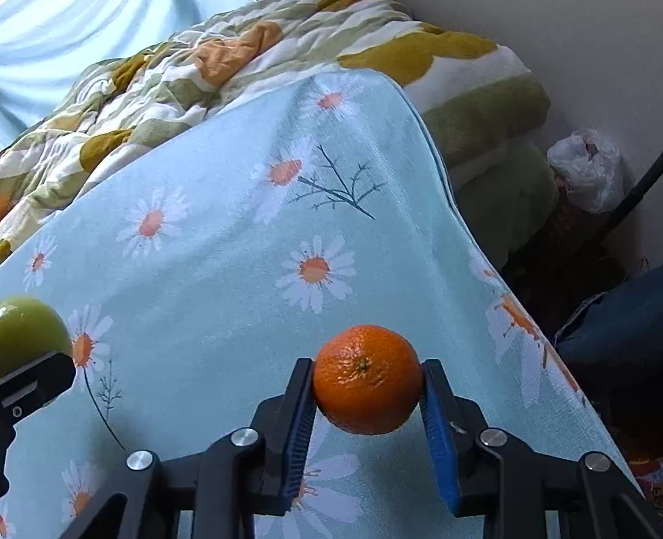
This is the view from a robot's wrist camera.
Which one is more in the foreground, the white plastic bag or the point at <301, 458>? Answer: The point at <301, 458>.
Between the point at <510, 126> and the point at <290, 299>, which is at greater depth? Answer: The point at <510, 126>.
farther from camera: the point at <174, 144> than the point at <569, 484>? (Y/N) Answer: Y.
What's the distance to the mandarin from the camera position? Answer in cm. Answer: Around 9.9 centimetres.
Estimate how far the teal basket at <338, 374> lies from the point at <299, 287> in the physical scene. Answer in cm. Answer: I don't see the teal basket anywhere in the frame.
